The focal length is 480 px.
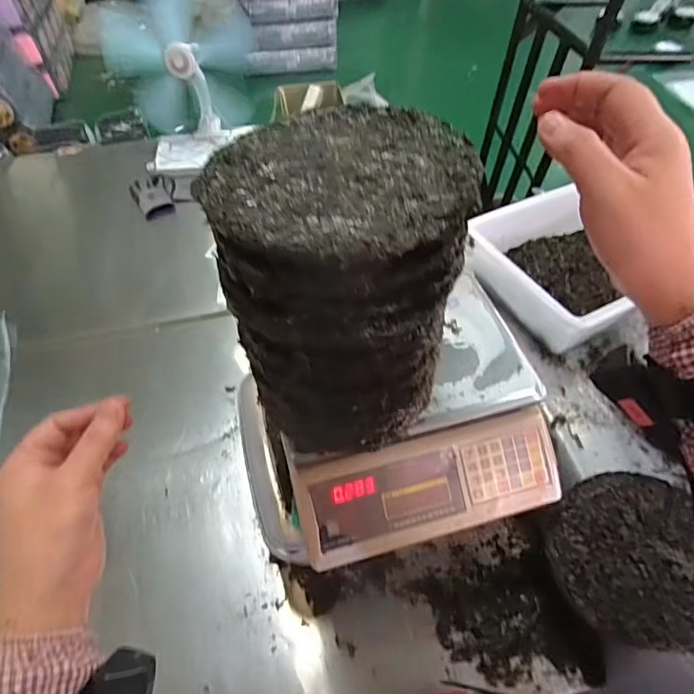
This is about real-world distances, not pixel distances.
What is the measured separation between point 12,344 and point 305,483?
2.630ft

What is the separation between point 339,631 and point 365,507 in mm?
240

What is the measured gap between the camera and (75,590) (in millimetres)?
305

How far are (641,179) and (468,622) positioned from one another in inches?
24.99

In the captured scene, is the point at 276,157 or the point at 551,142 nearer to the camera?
the point at 551,142

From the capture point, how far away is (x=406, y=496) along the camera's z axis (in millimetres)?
573

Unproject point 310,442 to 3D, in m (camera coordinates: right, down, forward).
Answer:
(-0.040, 0.105, 0.530)

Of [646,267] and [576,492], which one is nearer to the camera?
[646,267]

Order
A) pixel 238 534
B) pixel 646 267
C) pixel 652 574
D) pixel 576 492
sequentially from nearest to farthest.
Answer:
pixel 646 267
pixel 652 574
pixel 576 492
pixel 238 534

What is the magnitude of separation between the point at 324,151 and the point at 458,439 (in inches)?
14.74

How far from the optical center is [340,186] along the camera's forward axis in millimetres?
342

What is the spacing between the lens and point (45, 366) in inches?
38.00

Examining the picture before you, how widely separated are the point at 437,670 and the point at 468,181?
631 millimetres

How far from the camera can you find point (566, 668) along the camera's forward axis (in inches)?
25.61

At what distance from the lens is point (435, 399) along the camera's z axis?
0.58 m

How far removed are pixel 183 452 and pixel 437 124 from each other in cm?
68.2

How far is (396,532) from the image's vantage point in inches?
22.46

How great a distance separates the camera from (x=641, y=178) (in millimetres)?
251

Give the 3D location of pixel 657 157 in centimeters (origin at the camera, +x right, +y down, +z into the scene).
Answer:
(16.3, -10.0, 25.3)

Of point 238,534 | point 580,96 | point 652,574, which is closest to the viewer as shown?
point 580,96

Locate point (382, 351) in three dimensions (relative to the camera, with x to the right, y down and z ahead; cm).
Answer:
(2.9, 0.3, 39.7)

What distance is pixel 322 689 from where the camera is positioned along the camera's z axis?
637 millimetres

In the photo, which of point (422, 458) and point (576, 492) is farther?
point (576, 492)
